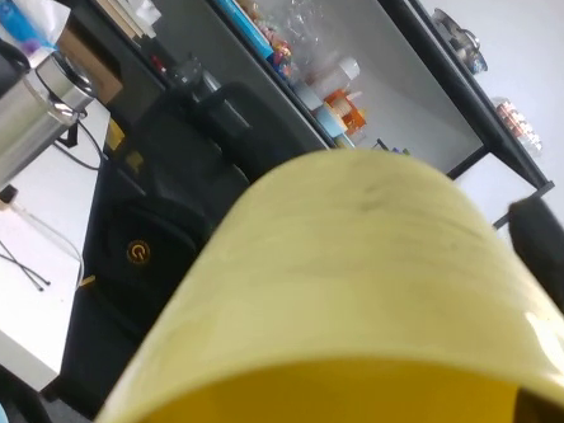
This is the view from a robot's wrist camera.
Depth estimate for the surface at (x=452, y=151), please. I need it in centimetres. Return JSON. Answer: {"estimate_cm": 228.6}
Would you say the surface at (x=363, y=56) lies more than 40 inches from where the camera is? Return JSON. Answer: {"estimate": true}
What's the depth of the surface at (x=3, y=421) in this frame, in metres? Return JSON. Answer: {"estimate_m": 0.670}
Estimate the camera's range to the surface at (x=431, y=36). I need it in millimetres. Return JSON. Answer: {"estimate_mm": 2039}
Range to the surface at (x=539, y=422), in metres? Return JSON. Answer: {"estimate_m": 0.102}
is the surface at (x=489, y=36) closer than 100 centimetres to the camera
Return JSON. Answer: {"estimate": false}
